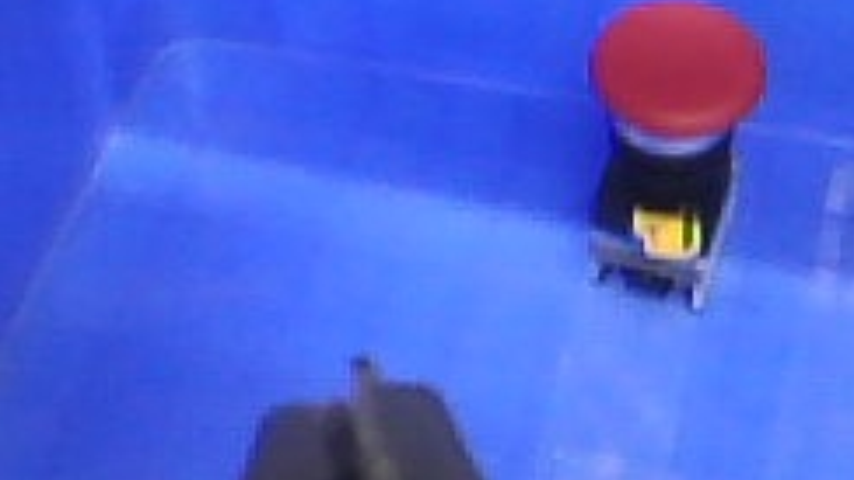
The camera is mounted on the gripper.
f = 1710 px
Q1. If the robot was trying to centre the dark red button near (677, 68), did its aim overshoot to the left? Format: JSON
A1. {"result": "yes"}

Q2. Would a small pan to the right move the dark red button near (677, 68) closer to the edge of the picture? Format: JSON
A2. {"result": "no"}

